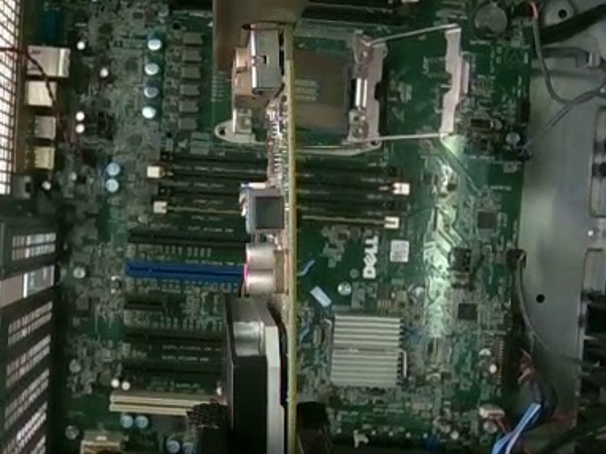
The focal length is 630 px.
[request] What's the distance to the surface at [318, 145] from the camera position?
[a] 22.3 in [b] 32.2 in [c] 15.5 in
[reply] [c]
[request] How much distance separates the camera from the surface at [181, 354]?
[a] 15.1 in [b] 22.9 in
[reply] [a]
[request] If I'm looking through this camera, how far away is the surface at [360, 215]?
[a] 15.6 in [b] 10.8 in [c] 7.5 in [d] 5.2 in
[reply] [a]
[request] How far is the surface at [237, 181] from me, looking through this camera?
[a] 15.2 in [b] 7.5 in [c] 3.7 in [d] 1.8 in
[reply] [a]
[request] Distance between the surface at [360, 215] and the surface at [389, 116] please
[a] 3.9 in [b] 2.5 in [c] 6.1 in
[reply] [b]
